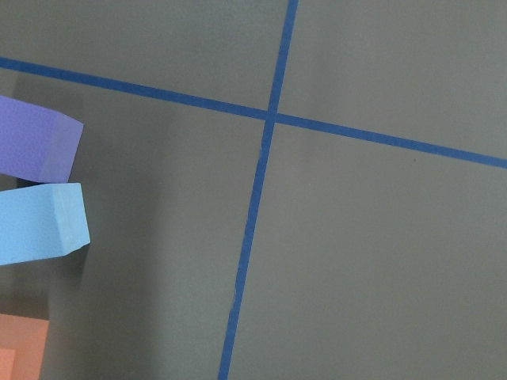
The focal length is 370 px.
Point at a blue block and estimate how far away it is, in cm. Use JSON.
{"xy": [40, 224], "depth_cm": 29.7}
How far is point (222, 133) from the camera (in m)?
0.373
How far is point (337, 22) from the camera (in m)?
0.383
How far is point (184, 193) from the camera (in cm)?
37.0
